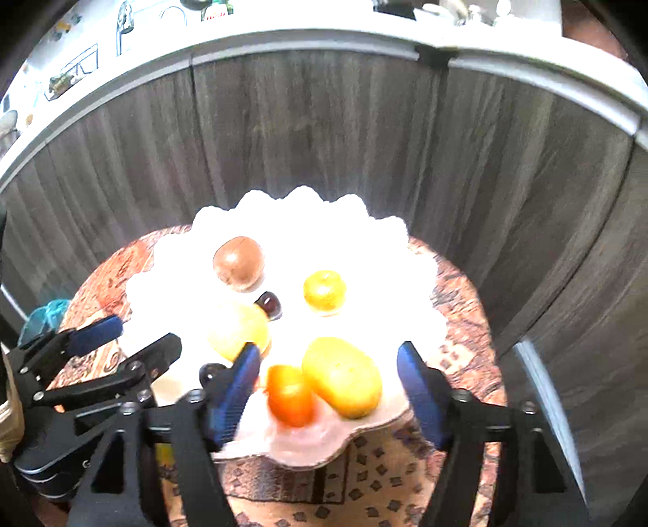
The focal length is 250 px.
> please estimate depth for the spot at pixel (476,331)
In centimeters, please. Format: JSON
{"value_cm": 23.1}
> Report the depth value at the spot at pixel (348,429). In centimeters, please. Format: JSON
{"value_cm": 13.5}
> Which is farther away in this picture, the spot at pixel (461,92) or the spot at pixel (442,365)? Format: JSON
{"value": "spot at pixel (461,92)"}
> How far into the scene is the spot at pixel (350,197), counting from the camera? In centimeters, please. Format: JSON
{"value_cm": 27.2}
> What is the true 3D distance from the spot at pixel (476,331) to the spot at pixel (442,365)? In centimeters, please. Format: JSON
{"value_cm": 6.3}
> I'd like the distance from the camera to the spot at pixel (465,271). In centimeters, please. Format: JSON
{"value_cm": 40.2}
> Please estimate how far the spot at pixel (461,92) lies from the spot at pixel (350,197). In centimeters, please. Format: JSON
{"value_cm": 29.5}
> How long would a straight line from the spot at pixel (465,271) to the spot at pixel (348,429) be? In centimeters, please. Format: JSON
{"value_cm": 37.3}
